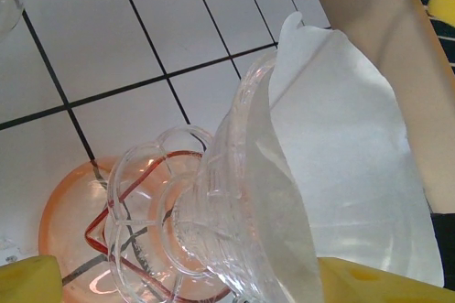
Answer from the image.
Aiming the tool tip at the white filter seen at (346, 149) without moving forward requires 0.067 m to the right and 0.003 m up.
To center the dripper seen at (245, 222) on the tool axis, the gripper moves 0.014 m to the right and 0.017 m up.
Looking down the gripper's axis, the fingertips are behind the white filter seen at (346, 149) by 0.064 m.
